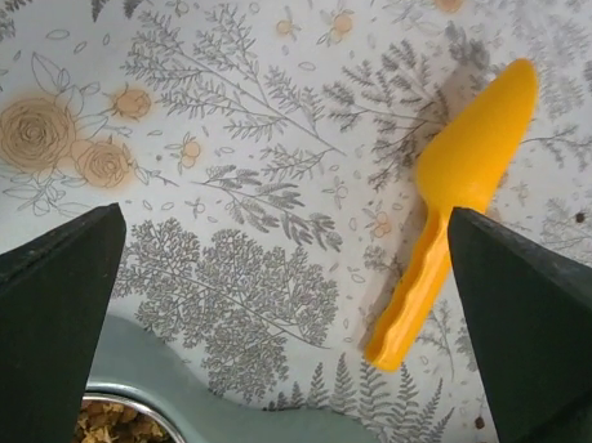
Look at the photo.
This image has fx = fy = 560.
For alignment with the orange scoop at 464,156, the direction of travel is right.
